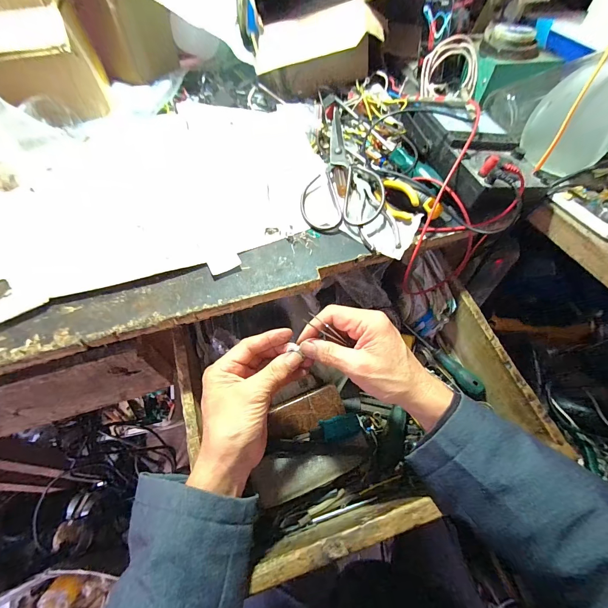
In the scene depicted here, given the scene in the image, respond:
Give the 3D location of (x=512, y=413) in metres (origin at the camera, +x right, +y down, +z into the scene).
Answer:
(0.260, 0.136, 0.387)

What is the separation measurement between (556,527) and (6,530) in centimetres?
123.6

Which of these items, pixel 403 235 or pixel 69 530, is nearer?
pixel 403 235

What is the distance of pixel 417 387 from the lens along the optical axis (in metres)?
0.290

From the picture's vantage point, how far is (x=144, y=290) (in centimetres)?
33.5

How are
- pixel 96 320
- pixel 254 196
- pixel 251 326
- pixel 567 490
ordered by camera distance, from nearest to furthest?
pixel 567 490 → pixel 96 320 → pixel 254 196 → pixel 251 326

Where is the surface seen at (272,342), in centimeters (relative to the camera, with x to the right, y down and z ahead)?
(-3.3, 3.9, 32.1)

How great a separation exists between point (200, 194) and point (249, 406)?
11.22 inches

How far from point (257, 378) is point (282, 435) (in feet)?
0.421

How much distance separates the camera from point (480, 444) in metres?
0.273

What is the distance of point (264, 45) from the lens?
460 millimetres

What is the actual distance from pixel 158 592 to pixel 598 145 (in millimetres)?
611

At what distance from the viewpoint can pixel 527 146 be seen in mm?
401

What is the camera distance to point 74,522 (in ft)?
2.586

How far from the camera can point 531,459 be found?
0.887 ft

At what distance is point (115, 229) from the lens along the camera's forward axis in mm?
385

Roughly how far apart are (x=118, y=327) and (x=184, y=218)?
0.513 ft

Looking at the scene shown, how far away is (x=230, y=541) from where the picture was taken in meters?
0.258

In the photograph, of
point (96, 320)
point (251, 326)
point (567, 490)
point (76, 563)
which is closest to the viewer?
point (567, 490)

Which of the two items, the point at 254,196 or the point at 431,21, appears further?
the point at 431,21

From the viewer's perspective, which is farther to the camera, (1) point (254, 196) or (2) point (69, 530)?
(2) point (69, 530)

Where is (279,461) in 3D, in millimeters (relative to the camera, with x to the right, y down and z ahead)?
(-30, 192, 378)

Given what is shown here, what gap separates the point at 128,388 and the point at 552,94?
2.165 feet
